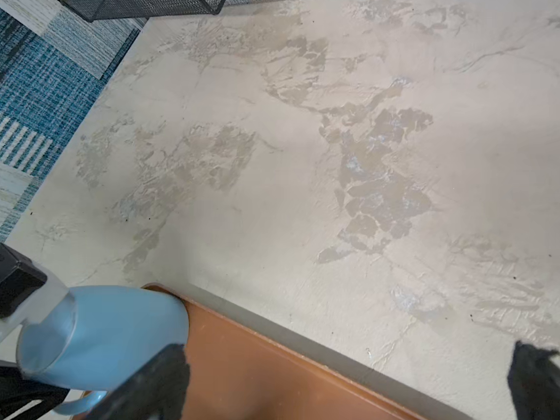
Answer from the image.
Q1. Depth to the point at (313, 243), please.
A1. I'd say 328 millimetres.

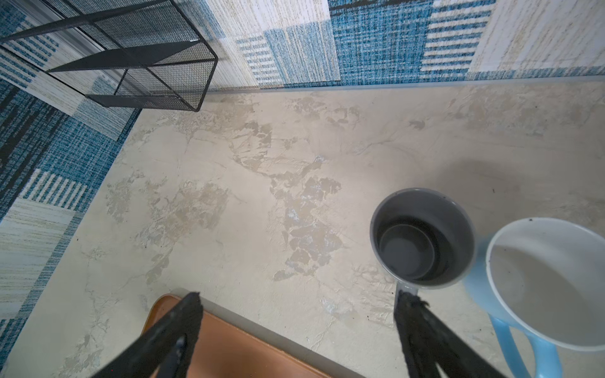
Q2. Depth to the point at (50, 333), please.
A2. I'd say 439 millimetres.

